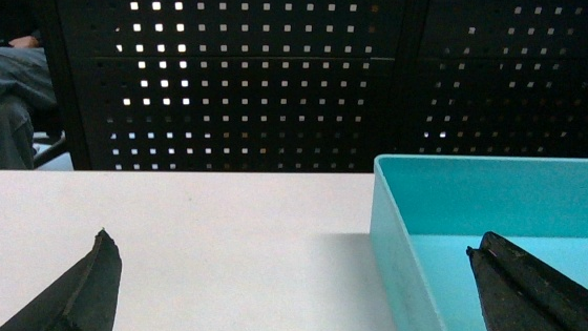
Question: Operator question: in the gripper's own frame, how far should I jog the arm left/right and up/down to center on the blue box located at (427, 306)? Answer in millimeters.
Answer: Right: 102 millimeters; down: 157 millimeters

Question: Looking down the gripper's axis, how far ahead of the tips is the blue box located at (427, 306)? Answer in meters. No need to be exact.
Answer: About 0.12 meters

